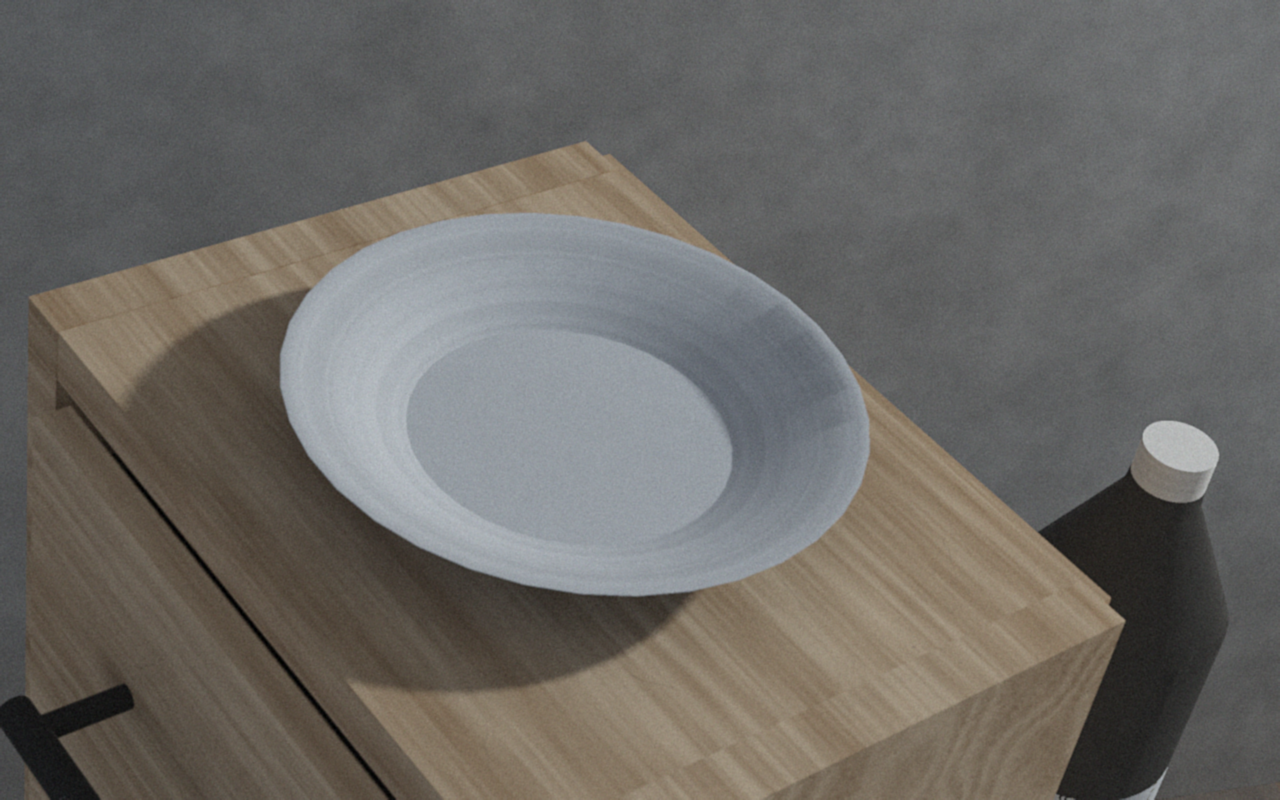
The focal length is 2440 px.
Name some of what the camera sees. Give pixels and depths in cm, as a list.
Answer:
- plate [574,404]: 69.3 cm

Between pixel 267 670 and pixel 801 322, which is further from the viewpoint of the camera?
pixel 801 322

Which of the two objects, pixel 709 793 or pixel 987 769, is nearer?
pixel 709 793

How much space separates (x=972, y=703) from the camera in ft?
2.086

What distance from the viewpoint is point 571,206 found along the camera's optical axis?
776mm

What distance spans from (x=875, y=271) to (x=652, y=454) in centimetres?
64.7

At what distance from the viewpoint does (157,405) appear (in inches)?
26.35

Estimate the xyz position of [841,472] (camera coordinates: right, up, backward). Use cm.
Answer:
(5.5, -2.0, -66.5)

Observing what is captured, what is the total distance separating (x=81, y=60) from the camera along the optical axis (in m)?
1.080

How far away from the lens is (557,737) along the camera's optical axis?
1.964ft

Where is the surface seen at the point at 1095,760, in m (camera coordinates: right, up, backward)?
(0.185, -0.146, -0.989)

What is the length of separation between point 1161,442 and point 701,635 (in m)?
0.360

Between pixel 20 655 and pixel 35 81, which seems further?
pixel 20 655

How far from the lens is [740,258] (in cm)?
127.5

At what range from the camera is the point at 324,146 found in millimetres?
1149

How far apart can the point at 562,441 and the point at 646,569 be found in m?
0.064

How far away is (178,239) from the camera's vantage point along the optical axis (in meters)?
1.158

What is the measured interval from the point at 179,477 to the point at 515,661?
0.350 ft
